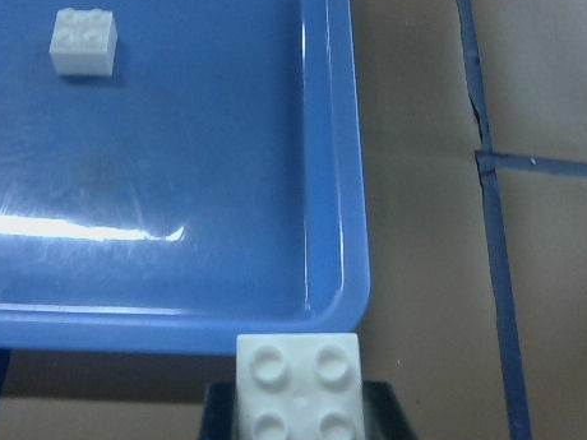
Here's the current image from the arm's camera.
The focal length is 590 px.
Seen from the camera, of the spot at <403, 264> and the spot at <545, 128> the further one is the spot at <545, 128>.
The distance from the spot at <431, 276> to the spot at <545, 128> is 12.3 centimeters.
Along the camera's viewing axis, the spot at <448, 146> is 33.7 centimeters out.
In camera coordinates, the spot at <431, 276> has a depth of 29.9 centimeters.
Along the camera's viewing axis, the spot at <417, 153> is 33.3 centimeters out.
The camera sees the spot at <369, 4> at a depth of 38.2 centimeters.
The distance separating the spot at <369, 4> and the spot at <417, 153> is roughly 11.5 centimeters.
